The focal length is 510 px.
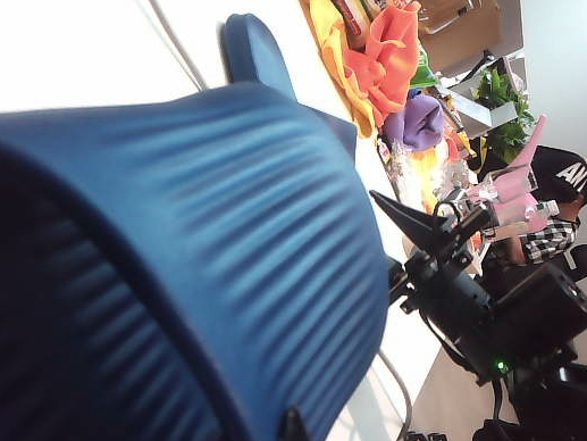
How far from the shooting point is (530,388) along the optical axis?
1.424ft

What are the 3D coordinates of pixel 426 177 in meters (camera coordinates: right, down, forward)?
(0.250, -0.080, 0.959)

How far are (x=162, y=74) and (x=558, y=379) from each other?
0.414 metres

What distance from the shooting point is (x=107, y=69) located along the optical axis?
1.156 ft

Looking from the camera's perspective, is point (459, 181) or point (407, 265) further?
point (459, 181)

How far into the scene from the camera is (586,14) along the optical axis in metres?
2.867

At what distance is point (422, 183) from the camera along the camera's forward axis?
3.044 ft

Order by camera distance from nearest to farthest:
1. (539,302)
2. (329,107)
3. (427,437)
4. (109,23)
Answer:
(109,23)
(539,302)
(329,107)
(427,437)

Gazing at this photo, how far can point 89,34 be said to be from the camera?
0.348 m

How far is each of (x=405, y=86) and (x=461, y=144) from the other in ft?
1.288

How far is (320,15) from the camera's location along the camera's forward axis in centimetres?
76.6

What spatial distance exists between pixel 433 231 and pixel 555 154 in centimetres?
168.9

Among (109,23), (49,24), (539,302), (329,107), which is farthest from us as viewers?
(329,107)

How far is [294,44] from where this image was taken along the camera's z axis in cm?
68.8

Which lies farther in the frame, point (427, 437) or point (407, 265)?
point (427, 437)

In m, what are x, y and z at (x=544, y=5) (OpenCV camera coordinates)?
(1.470, -1.261, 2.965)

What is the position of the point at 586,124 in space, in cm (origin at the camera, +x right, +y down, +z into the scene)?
(170.7, -56.0, 294.2)

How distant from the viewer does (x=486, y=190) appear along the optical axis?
1164 mm

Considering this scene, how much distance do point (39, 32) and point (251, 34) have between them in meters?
0.225

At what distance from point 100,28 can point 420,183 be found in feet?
2.193

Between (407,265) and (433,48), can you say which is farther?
(433,48)

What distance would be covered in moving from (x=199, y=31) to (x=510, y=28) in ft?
3.564

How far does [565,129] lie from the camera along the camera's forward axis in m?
3.001
